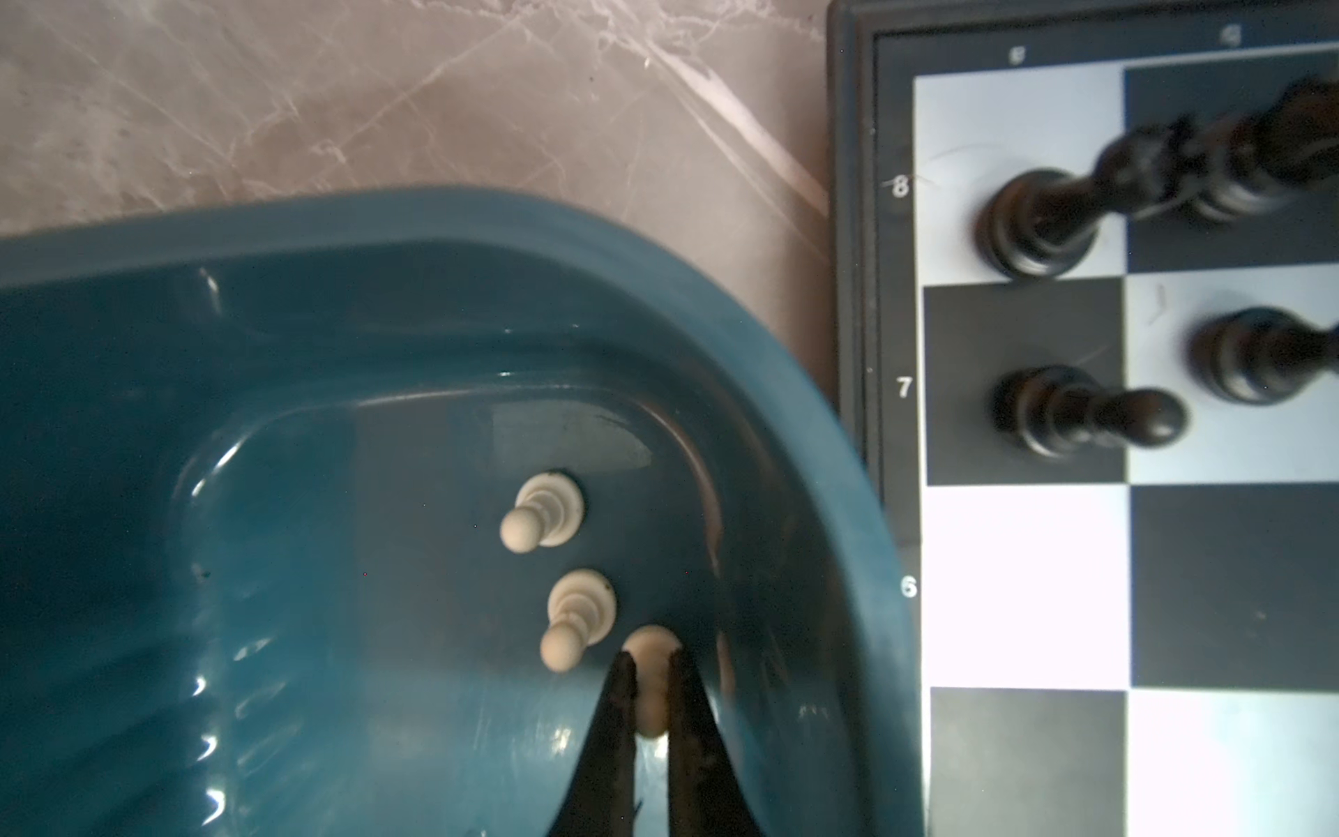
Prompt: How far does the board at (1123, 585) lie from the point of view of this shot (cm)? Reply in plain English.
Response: In this image, the depth of the board at (1123, 585) is roughly 8.6 cm.

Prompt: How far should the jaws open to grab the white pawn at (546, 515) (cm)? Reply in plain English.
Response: The true width of the white pawn at (546, 515) is 1.6 cm.

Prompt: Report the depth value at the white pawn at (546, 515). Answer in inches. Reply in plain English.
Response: Along the camera's viewing axis, the white pawn at (546, 515) is 4.0 in out.

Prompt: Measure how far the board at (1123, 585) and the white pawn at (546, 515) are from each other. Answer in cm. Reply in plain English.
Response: The straight-line distance between the board at (1123, 585) and the white pawn at (546, 515) is 11.1 cm.

